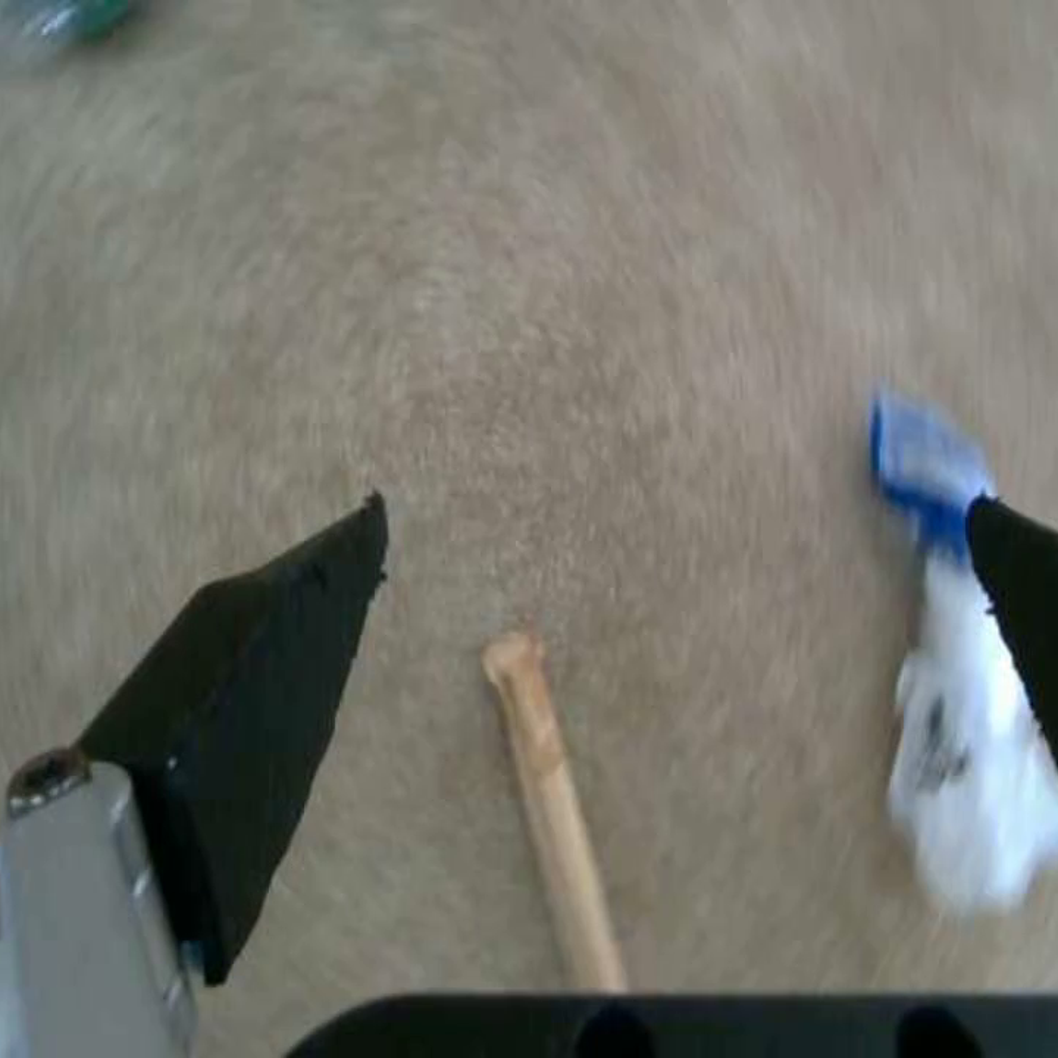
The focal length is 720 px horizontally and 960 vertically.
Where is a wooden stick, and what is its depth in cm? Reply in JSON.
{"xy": [556, 807], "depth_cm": 28.2}
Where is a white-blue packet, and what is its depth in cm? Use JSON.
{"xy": [963, 735], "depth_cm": 29.4}
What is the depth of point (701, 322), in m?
0.413
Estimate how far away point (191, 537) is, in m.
0.285
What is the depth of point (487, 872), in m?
0.271
